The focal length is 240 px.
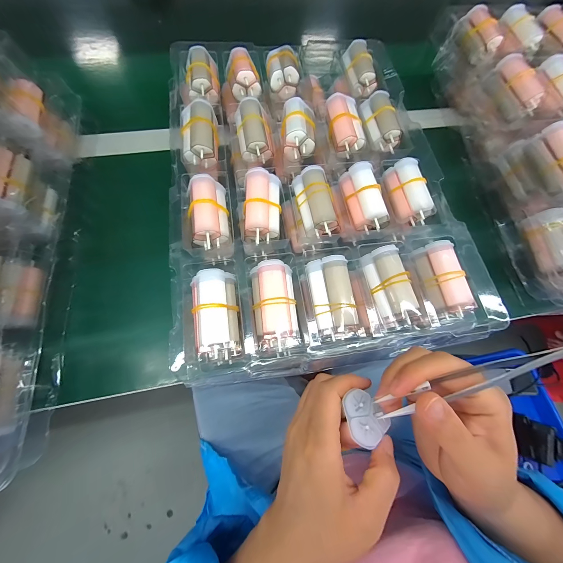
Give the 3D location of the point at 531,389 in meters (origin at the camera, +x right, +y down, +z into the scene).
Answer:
(0.502, 0.217, 0.481)

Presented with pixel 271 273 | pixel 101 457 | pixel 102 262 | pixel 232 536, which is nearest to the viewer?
pixel 271 273

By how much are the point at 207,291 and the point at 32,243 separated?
0.608ft

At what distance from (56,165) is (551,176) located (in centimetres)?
53.3

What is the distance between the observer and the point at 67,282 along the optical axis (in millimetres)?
252

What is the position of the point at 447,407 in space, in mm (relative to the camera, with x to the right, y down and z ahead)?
(100, 76, 144)

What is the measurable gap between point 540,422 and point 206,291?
0.71 metres

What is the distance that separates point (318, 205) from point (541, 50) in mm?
377

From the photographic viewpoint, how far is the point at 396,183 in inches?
9.87

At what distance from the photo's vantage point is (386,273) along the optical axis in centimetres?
20.9

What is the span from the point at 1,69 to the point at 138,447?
86.1 centimetres

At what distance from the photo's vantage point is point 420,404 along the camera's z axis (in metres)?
0.14

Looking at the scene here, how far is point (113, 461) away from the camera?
0.69m

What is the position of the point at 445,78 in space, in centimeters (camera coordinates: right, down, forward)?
(24.5, -30.4, 35.7)

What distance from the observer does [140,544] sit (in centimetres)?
66.3

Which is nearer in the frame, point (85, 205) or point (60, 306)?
point (60, 306)

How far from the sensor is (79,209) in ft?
0.90

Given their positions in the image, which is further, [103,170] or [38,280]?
[103,170]

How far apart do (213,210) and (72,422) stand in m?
0.82

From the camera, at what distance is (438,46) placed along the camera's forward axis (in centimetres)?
32.4

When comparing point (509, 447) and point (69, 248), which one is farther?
point (69, 248)

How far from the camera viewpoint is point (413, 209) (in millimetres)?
236

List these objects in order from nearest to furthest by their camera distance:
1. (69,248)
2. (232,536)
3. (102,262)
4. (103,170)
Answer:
(232,536) → (69,248) → (102,262) → (103,170)
